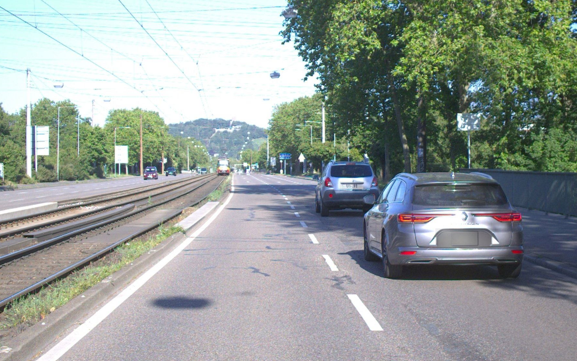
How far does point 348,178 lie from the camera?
33.0m

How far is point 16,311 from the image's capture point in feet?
41.0

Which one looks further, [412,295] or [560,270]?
[560,270]

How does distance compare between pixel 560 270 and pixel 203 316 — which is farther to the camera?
pixel 560 270

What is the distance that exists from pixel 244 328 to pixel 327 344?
120cm

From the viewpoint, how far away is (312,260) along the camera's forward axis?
59.1ft

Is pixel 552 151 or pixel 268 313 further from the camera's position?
pixel 552 151

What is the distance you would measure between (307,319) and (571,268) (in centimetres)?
618

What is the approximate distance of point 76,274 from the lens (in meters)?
16.5

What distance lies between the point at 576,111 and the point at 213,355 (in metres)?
42.5

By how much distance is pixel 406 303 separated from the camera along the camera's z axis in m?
12.6

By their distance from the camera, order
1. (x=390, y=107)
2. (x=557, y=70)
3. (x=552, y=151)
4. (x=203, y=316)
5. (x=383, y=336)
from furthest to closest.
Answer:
(x=390, y=107) → (x=552, y=151) → (x=557, y=70) → (x=203, y=316) → (x=383, y=336)

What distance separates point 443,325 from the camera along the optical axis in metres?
10.9

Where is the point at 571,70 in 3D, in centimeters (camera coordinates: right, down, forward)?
(1104, -424, 4331)

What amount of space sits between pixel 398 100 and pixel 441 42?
3159cm

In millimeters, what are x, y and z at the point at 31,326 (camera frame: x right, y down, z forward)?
(-2473, 1393, 10674)

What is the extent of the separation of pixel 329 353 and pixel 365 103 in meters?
65.3

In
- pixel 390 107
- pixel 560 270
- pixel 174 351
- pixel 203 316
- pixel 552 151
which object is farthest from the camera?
pixel 390 107

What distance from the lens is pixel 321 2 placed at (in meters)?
51.8

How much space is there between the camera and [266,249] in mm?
20303

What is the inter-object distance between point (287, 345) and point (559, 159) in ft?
132

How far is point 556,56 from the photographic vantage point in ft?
147

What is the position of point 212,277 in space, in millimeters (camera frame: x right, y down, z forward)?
(-1037, 1314, 15174)
